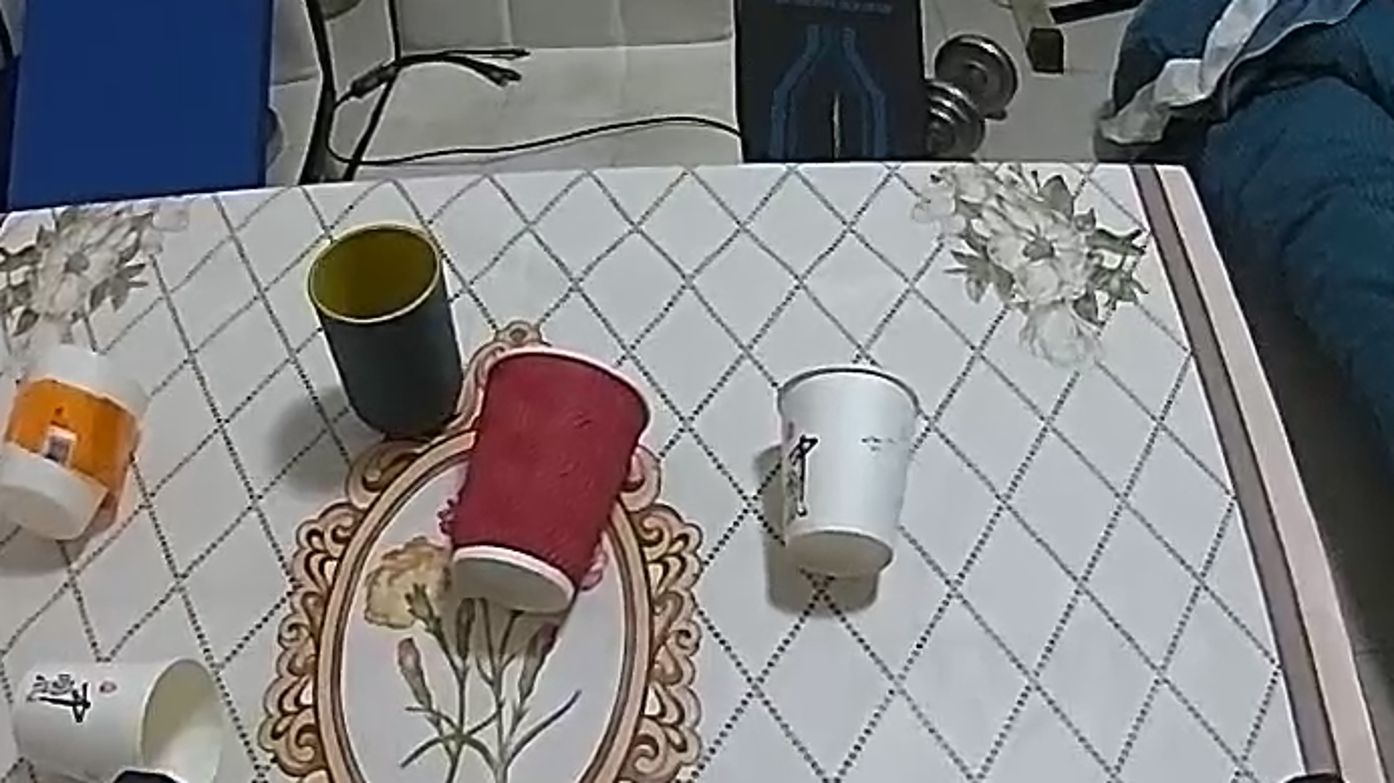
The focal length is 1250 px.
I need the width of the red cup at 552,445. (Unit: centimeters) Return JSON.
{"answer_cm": 7.1}
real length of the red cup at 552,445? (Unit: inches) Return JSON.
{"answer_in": 4.9}
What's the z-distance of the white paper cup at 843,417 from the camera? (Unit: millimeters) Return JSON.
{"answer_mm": 598}
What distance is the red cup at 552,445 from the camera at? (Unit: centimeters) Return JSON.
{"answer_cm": 57.9}
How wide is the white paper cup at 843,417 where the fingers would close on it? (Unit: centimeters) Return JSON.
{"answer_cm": 6.1}
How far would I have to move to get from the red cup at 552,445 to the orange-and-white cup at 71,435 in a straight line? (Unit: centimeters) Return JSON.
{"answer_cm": 26.3}
